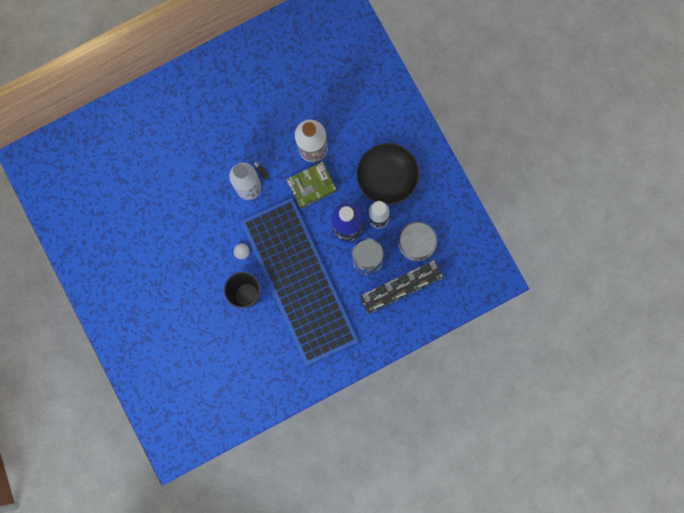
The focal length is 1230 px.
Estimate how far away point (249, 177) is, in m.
2.629
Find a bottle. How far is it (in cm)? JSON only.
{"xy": [379, 214], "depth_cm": 262.5}
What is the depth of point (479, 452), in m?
3.370
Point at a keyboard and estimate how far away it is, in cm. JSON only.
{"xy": [299, 281], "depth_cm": 273.0}
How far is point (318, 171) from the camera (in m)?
2.750
